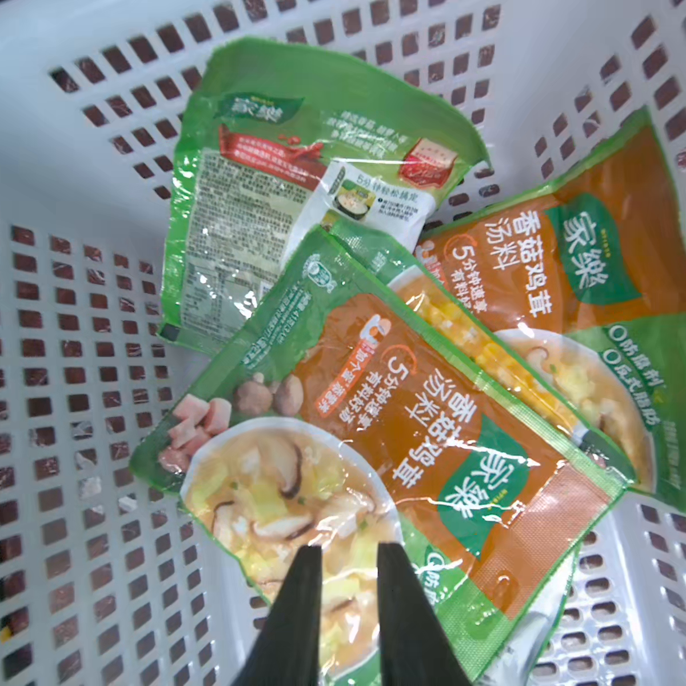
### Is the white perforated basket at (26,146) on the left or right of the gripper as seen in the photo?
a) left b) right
a

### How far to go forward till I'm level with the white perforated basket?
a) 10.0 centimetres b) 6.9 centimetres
a

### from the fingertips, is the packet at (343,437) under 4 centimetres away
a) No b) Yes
a

